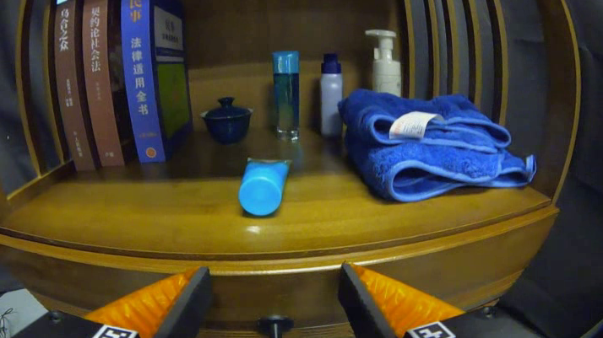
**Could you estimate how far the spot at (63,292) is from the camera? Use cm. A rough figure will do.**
The camera is 13cm from the spot at (63,292).

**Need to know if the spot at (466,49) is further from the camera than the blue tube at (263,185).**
yes

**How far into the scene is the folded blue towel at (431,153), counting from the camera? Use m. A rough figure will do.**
Looks like 0.20m.

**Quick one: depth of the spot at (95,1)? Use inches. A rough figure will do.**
Looks like 8in.

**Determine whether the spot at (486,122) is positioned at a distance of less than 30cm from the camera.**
yes

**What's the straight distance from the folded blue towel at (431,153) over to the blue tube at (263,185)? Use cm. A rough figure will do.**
Around 13cm, point to point.

